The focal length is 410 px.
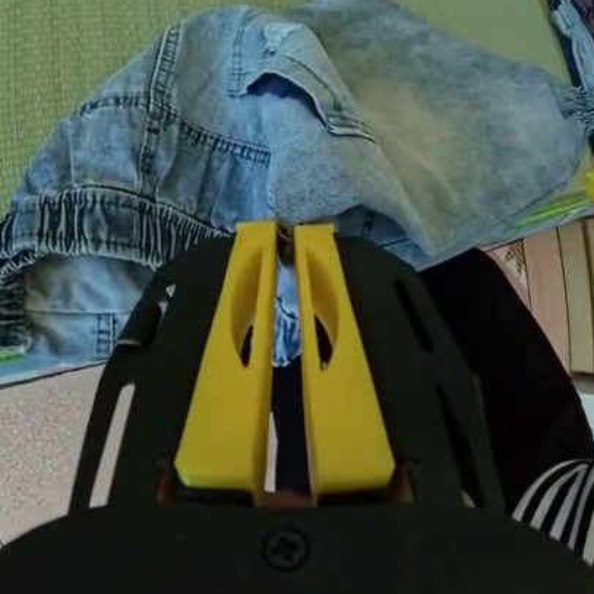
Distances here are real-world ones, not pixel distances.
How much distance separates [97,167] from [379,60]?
31.3 centimetres

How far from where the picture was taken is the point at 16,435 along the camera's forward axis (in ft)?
2.23

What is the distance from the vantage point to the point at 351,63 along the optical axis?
0.37m

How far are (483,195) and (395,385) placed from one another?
453 millimetres

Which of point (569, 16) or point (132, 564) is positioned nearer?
point (132, 564)

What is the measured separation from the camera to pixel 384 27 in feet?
1.25

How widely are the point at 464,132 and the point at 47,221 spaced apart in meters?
0.45

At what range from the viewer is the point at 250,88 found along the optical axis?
0.996 feet

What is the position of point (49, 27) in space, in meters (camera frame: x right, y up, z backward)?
(-0.205, 0.214, -0.253)

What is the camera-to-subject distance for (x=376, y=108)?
383 millimetres

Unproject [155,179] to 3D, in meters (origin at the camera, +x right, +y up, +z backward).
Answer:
(-0.098, 0.080, -0.267)

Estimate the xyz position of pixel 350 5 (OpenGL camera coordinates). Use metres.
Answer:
(0.057, 0.299, -0.357)

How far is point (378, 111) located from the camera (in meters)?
0.38

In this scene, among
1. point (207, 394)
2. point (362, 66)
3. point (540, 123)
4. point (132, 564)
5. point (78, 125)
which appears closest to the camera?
point (132, 564)

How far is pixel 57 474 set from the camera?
2.359 ft

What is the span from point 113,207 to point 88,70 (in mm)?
135

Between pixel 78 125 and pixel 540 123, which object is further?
pixel 540 123

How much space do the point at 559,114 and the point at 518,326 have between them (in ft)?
1.43

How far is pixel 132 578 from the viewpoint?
48mm

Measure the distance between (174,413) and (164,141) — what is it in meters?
0.24

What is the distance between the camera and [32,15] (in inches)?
9.67

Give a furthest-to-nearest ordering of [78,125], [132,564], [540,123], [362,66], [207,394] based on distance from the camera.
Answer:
[540,123] → [362,66] → [78,125] → [207,394] → [132,564]

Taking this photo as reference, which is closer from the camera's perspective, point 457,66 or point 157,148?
point 157,148
